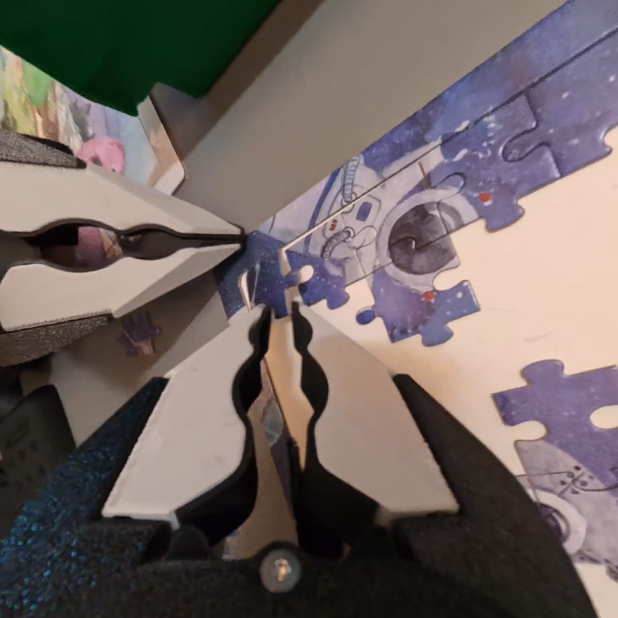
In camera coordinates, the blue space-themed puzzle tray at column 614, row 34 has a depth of 10.5 centimeters.
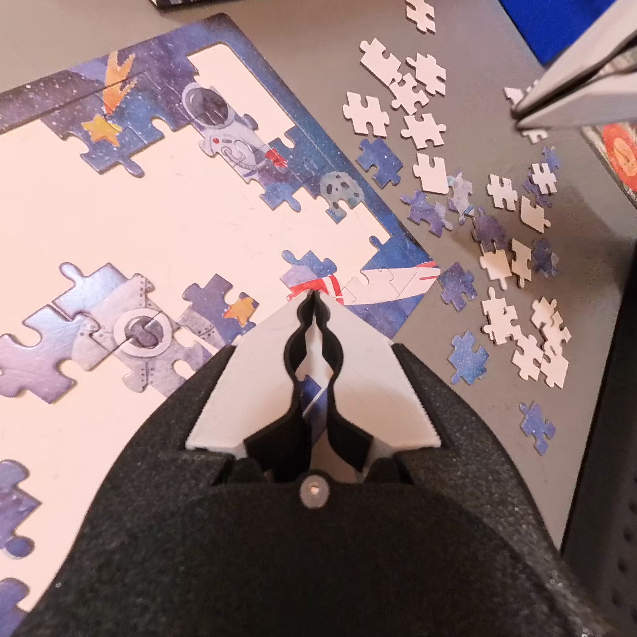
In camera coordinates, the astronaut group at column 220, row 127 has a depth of 15.2 centimeters.
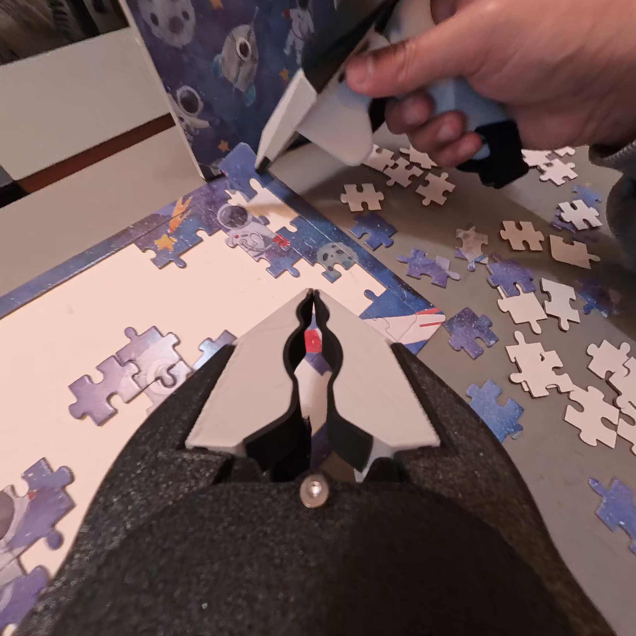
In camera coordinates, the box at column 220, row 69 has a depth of 19.2 centimeters.
